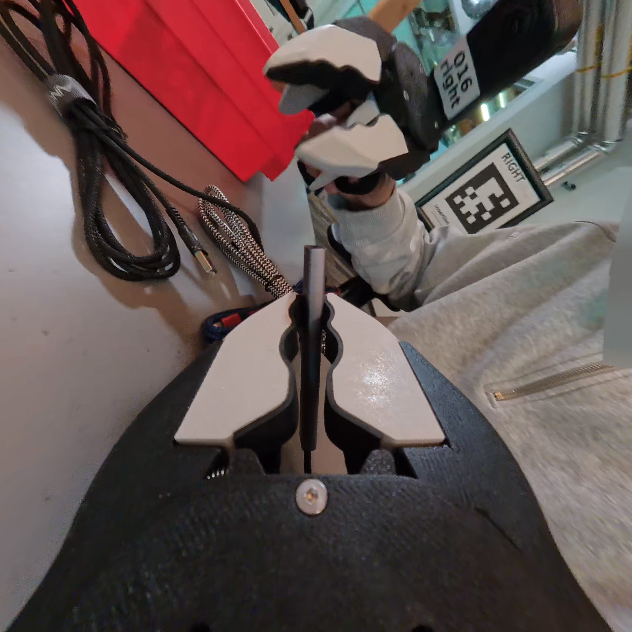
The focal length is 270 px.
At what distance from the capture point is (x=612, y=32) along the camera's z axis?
1763 mm

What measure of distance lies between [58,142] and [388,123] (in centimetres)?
19.2

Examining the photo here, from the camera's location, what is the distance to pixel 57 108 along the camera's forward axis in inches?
5.63

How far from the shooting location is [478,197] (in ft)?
2.669

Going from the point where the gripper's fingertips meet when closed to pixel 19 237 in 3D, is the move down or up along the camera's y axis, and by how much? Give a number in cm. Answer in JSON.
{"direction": "up", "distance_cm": 2.2}

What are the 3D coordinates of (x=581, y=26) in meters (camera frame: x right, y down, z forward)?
(1.907, -2.079, 1.902)

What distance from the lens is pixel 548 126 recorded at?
255.4 cm

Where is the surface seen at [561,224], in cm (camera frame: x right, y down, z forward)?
(30.1, -11.2, 32.5)

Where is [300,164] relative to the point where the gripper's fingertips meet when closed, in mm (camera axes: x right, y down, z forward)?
(-25, -250, 309)

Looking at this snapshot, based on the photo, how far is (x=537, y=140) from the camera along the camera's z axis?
2.628m

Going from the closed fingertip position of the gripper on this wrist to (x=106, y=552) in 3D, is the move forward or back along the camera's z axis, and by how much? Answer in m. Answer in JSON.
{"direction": "back", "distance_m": 0.098}

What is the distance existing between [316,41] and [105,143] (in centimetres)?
13.0

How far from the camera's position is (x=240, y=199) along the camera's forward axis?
0.282 meters

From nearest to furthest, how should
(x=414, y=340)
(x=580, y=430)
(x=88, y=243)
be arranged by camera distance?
1. (x=88, y=243)
2. (x=580, y=430)
3. (x=414, y=340)

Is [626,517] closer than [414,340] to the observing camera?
Yes

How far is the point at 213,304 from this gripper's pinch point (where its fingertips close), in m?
0.073

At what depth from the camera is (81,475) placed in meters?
0.088

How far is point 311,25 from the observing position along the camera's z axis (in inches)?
49.22

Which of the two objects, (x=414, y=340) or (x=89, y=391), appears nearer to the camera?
(x=89, y=391)

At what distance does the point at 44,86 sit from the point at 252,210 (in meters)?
0.167

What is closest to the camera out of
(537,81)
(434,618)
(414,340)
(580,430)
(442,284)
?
(434,618)

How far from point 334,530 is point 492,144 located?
1.022 metres

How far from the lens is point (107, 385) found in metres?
0.106

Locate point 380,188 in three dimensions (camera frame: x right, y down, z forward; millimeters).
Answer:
(60, -121, 250)

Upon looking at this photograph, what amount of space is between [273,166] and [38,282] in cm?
24.4

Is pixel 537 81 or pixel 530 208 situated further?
pixel 537 81

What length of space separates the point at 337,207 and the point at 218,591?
31.6cm
